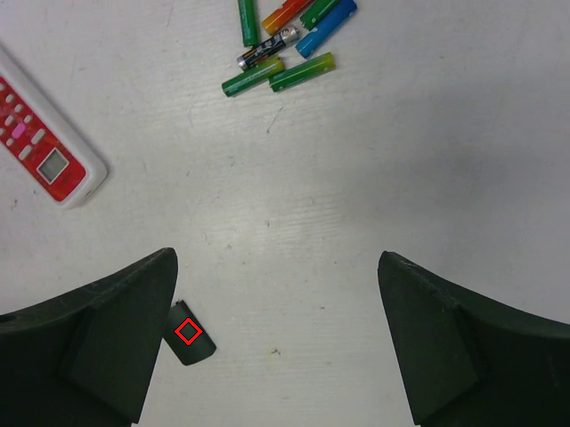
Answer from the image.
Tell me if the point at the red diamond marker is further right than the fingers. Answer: nope
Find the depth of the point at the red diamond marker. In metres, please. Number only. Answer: 0.304
